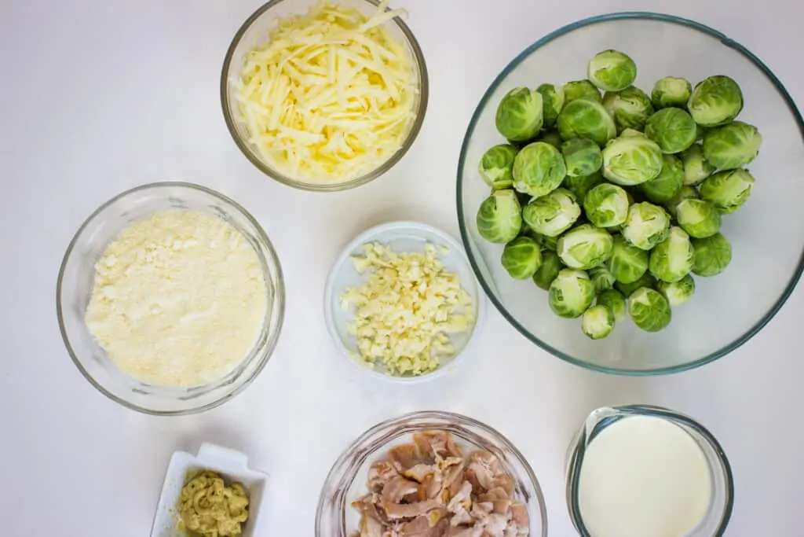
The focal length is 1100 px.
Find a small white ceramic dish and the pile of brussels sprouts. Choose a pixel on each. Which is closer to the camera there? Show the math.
Small white ceramic dish: pixel (400, 244), depth ≈ 67.3 cm
Pile of brussels sprouts: pixel (616, 190), depth ≈ 57.6 cm
Comparison: 57.6 < 67.3
Closer: pile of brussels sprouts
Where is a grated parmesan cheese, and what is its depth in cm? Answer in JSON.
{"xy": [177, 298], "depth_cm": 64.1}
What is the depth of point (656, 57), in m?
0.61
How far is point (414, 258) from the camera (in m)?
0.66
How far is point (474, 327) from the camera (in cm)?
65.6
